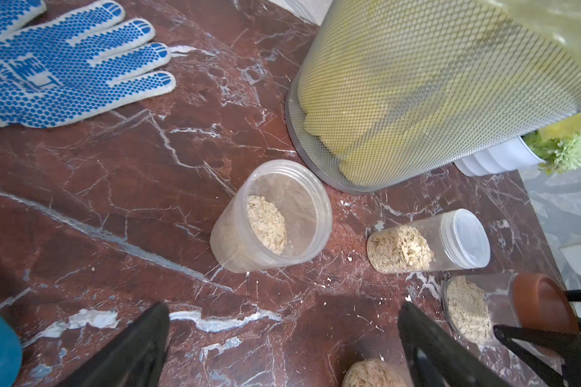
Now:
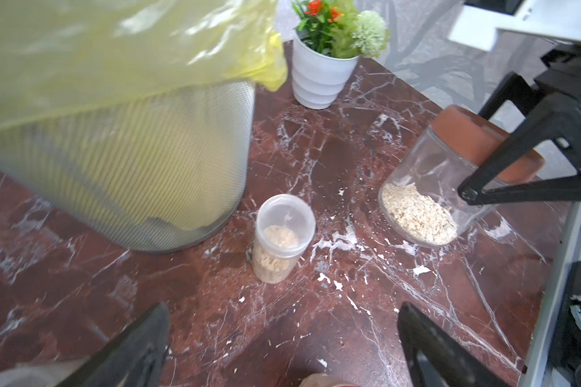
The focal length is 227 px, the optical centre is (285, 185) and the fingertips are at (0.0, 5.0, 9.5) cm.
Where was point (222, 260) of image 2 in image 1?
[348, 217]
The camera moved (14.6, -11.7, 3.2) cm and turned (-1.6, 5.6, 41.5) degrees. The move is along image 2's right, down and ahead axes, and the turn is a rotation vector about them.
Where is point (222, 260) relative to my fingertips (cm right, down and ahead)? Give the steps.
Match in image 1: (348, 217)
Lens distortion: small
Corrected for the turn = (348, 217) rotated by (1.6, -5.6, -41.5) degrees = (329, 169)
Shift in x = 329 - 222 = 107 px
Pixels from centre = 329 - 285 = 44 px
Depth = (focal length * move right - pixels from centre * move ahead) / shift = (227 * 14.6 - 44 * 3.2) / 107 = (3314.2 - 140.8) / 107 = 3173.4 / 107 = 29.7 cm
Right of the camera ~ -8.3 cm
Down from the camera ~ 9.1 cm
From the fingertips = (right, down, depth) - fingertips = (-8.3, 9.1, 29.7) - (0.0, 5.0, 9.5) = (-8.3, 4.1, 20.2) cm
Between the fingers? no
